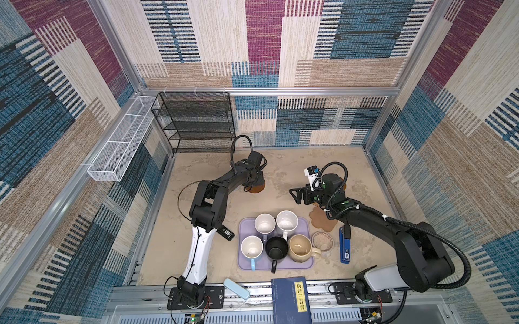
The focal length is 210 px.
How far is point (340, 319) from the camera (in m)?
0.713
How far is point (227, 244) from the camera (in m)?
0.876
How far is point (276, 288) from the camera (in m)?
0.757
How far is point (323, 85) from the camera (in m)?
0.968
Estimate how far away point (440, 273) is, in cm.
44.0
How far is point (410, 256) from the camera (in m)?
0.438
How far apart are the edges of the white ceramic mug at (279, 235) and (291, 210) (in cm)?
11.3
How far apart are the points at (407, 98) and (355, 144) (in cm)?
38.9
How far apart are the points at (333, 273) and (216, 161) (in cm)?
79.2
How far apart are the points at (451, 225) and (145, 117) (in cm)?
121.1
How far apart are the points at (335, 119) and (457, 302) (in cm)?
88.8
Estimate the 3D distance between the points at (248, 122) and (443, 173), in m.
0.873
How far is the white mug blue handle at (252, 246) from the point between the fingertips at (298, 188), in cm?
31.3
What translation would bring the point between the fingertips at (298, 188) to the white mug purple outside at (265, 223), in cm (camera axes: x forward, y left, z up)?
0.2, 14.4, -15.5
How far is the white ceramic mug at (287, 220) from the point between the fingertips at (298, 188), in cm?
15.4
